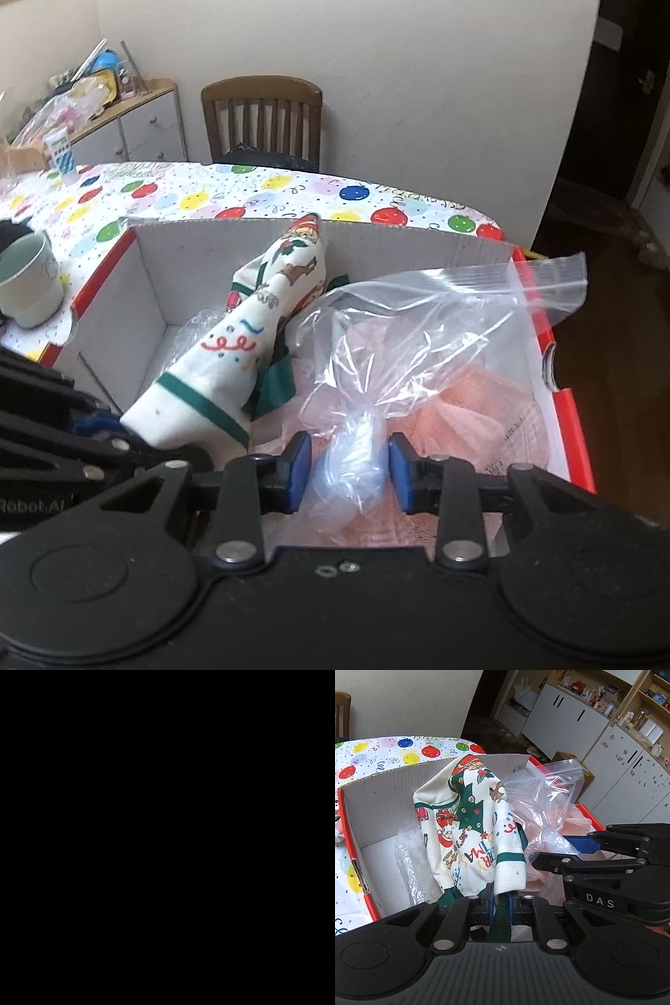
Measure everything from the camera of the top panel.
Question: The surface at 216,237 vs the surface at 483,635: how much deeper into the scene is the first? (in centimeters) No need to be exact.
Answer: 22 centimeters.

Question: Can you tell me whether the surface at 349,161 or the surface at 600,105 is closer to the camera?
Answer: The surface at 349,161.

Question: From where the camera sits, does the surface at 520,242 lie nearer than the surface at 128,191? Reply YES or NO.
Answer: NO.

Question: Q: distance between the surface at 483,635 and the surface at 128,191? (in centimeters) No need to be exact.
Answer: 64 centimeters.

